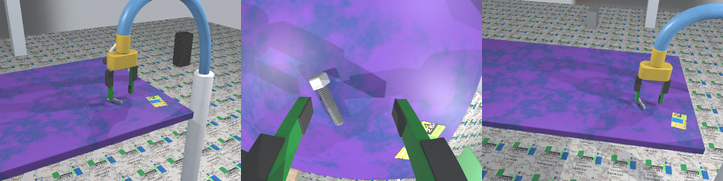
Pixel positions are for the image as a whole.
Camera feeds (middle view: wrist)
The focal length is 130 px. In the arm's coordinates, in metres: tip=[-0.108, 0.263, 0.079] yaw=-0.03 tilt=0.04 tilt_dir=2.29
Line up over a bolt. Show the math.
Bolt: at (326, 96)
Going straight down, the gripper lands at: (353, 96)
Gap right in the image ≈ -0.027 m
Gap up in the image ≈ 0.007 m
Image right, in the arm's axes = (cos(yaw), sin(yaw)) = (cos(-0.03), sin(-0.03)) = (1.000, -0.030)
Image up, in the arm's axes = (-sin(yaw), cos(yaw)) = (0.030, 1.000)
Move = gap right · image right + gap up · image up = -0.027 · (1.000, -0.030) + 0.007 · (0.030, 1.000) = (-0.027, 0.008) m
Target = tip + move = (-0.108, 0.263) + (-0.027, 0.008) = (-0.135, 0.271) m
Distance to move = √((-0.027)² + 0.008²) = 0.028 m
Lined up before moving (within 0.02 m)? 0.028 ≥ 0.02, so no
